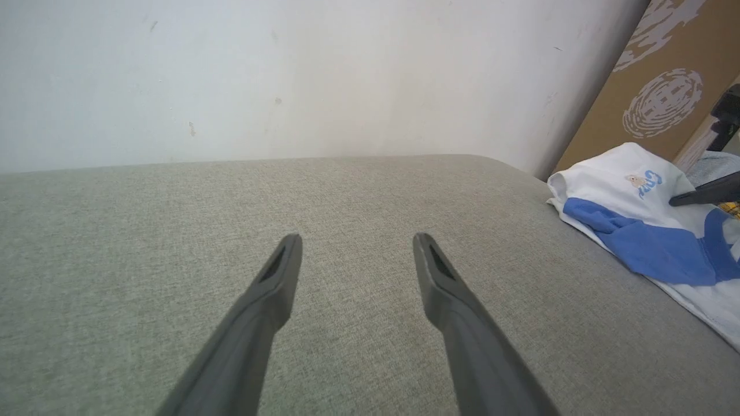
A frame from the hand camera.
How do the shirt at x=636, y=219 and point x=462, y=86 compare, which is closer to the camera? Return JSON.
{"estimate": "shirt at x=636, y=219"}
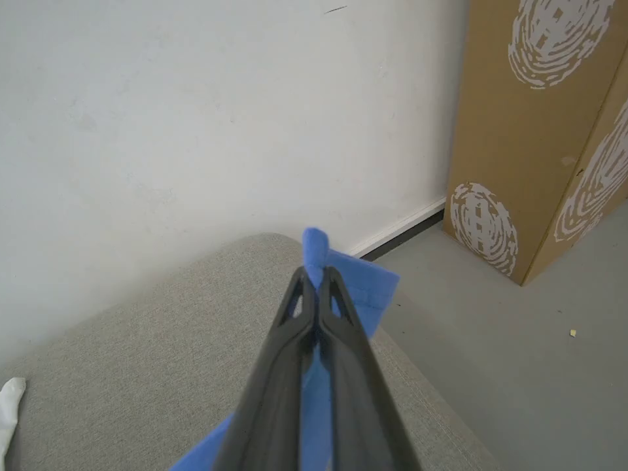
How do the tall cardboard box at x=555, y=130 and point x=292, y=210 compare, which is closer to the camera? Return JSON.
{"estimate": "tall cardboard box at x=555, y=130"}
